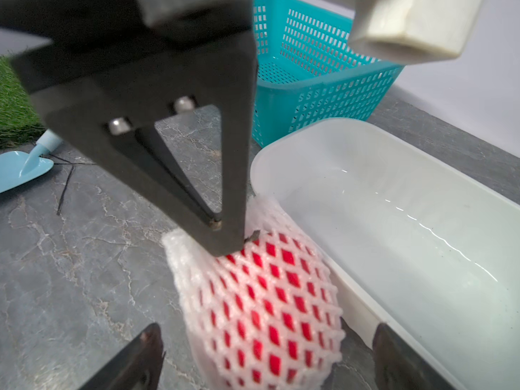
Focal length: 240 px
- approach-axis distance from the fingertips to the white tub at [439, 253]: 122 millimetres
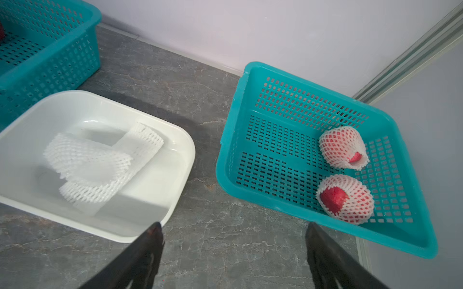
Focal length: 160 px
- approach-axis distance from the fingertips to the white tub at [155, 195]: 145 millimetres
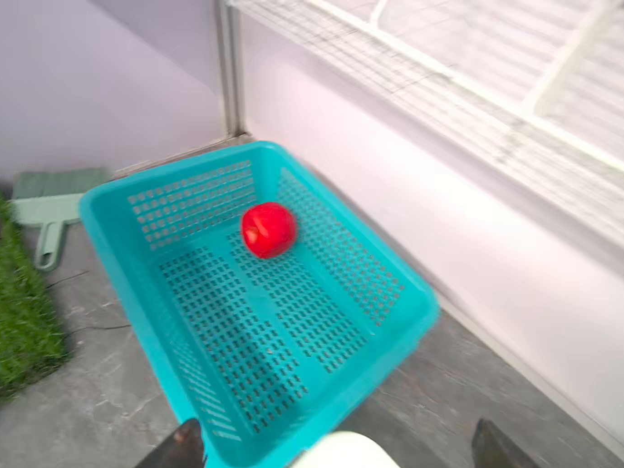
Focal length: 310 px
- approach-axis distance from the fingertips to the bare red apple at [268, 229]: 330 millimetres
